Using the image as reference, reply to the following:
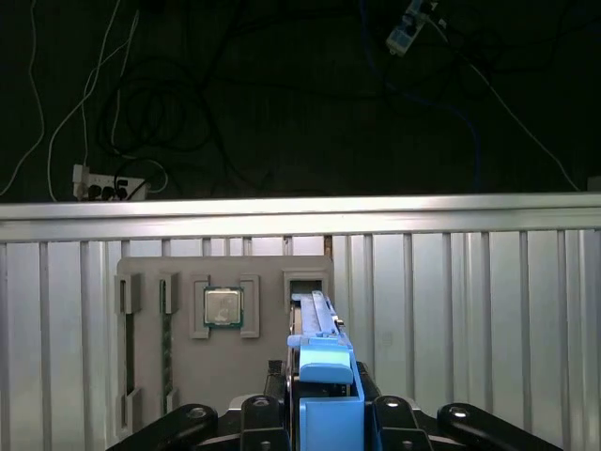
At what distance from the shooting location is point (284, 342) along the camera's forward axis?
358 millimetres

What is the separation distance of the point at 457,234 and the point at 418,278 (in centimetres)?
6.0

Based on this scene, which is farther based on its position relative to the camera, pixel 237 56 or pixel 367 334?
pixel 237 56

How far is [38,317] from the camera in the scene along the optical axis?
35.9 centimetres

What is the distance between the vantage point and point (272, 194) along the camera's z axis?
3.909ft

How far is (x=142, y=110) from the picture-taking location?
3.907ft

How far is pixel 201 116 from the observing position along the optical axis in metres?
1.189

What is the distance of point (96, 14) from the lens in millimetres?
1194

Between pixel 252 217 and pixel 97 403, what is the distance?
238mm

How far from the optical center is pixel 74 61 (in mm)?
1195

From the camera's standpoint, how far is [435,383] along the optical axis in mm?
370

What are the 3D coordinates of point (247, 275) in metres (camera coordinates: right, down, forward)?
(-0.050, 0.043, 0.349)

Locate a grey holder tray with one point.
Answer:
(264, 361)

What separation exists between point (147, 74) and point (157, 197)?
399mm

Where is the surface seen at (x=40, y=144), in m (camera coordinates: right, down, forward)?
(-0.843, -0.280, 1.193)

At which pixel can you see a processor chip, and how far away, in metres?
(223, 306), 0.344 metres

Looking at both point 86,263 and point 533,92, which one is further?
point 533,92

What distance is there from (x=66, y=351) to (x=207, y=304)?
15.2cm
